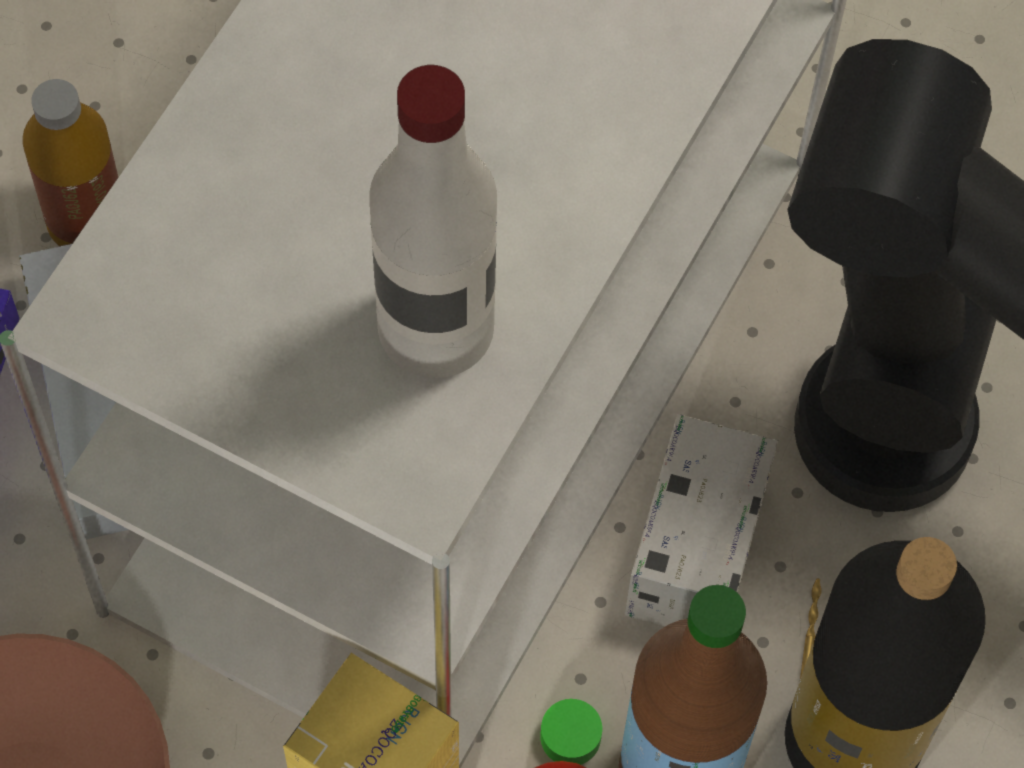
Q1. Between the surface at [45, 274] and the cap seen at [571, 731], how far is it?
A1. 0.47 metres

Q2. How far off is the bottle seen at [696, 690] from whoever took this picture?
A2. 1.52 metres

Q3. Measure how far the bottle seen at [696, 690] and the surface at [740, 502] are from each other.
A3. 0.23 metres

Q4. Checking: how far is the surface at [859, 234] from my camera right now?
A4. 1.51 metres

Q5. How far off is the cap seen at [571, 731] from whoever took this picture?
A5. 1.72 metres

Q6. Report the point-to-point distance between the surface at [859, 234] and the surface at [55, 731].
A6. 0.61 metres

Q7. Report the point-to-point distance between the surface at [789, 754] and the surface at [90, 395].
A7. 0.51 metres

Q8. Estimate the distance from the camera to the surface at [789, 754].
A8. 1.73 metres

